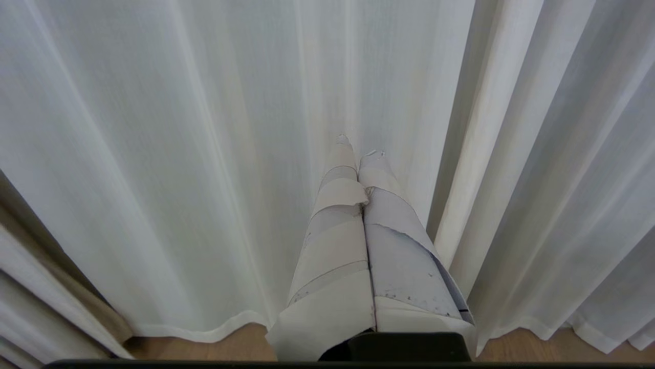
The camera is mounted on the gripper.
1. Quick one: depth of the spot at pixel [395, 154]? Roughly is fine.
25 inches
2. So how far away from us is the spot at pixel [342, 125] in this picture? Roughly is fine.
23 inches
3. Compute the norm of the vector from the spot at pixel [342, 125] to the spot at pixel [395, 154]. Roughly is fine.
5 inches
